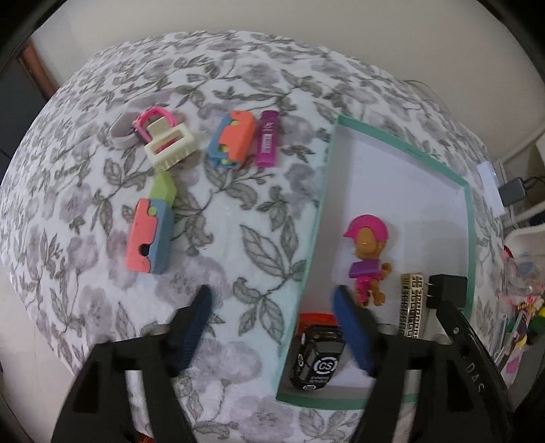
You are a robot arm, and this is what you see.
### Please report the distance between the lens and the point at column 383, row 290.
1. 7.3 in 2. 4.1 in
1.

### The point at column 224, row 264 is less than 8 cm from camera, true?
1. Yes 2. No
2.

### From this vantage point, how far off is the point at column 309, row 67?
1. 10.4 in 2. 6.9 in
1.

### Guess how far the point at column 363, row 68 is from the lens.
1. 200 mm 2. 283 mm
2.

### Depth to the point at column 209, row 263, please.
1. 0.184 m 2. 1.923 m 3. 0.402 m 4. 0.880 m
1.

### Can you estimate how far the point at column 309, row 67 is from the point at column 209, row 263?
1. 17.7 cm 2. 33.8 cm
2.

